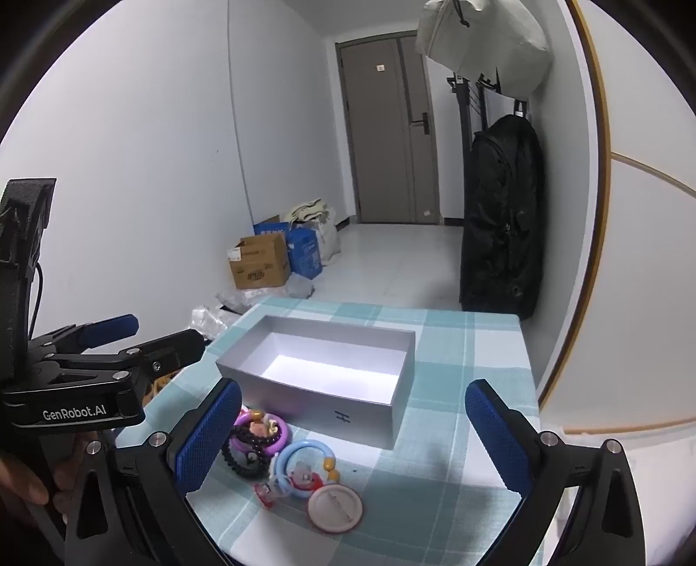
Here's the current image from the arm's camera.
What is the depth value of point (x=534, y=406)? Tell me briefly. Point (x=534, y=406) sits about 21.1 centimetres away.
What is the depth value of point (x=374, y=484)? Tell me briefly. Point (x=374, y=484) sits about 17.9 centimetres away.
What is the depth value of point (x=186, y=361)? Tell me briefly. Point (x=186, y=361) sits about 11.2 centimetres away.
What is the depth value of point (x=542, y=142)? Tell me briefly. Point (x=542, y=142) sits about 34.5 centimetres away.
